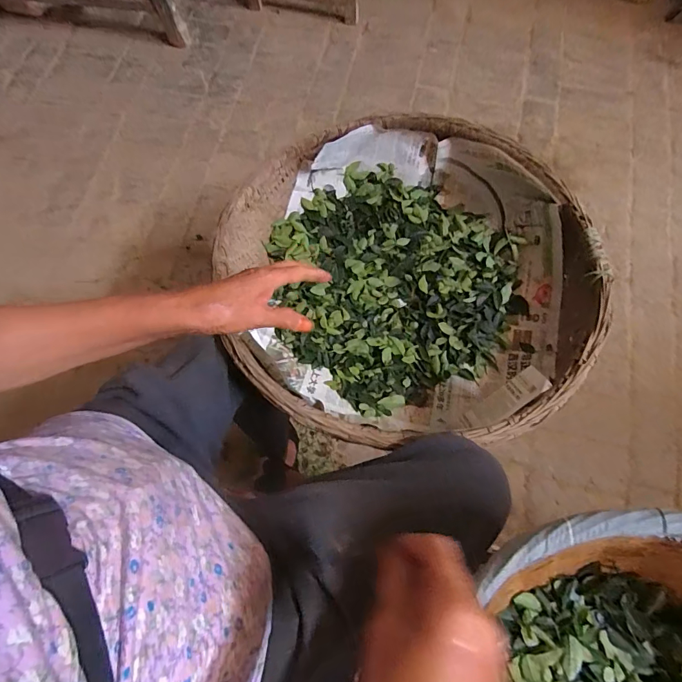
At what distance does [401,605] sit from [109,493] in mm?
212

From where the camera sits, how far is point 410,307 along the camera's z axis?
73.4 cm

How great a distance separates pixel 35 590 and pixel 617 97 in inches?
73.04

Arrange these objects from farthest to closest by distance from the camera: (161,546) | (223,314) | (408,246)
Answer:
(408,246) → (223,314) → (161,546)

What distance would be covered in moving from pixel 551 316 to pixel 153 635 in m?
0.679

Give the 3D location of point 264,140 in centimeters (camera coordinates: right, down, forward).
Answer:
(-25.9, -68.6, 137.2)

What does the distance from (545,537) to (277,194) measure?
683 millimetres

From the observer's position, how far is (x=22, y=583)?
22.5 cm

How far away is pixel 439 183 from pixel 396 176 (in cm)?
8.5

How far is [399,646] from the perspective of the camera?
221 millimetres

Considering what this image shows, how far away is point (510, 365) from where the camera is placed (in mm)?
680

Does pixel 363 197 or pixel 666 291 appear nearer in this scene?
pixel 363 197

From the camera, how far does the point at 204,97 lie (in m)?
1.382

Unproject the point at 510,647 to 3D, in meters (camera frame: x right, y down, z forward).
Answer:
(0.157, 0.283, 0.377)

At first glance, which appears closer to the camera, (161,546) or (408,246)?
(161,546)

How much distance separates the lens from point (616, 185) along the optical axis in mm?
1254

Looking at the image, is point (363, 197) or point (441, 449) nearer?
point (441, 449)

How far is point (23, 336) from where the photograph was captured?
316 mm

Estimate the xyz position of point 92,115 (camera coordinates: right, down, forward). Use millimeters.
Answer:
(-857, -783, 1403)

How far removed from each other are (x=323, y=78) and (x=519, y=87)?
687mm

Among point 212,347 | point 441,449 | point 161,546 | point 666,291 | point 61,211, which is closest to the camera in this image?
point 161,546

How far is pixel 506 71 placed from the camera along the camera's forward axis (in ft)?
4.534

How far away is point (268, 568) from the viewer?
1.208ft
